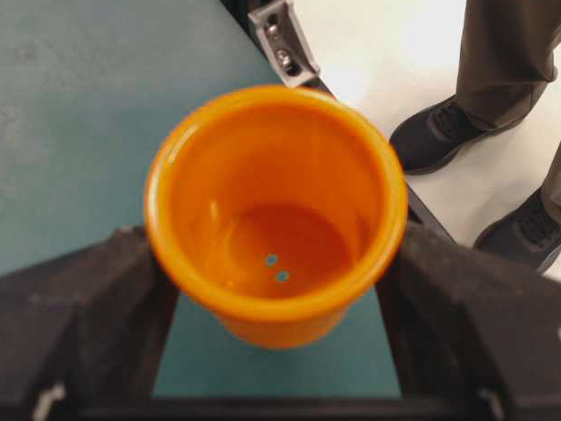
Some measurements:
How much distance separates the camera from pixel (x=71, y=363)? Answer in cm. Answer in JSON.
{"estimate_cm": 10.0}
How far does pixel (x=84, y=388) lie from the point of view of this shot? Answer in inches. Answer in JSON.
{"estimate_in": 4.0}
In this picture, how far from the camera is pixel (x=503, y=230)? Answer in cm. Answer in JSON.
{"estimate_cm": 112.2}
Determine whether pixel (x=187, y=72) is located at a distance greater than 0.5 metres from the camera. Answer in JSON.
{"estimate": false}
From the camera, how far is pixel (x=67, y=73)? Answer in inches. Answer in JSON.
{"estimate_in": 9.8}
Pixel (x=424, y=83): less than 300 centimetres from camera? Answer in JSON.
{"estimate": true}
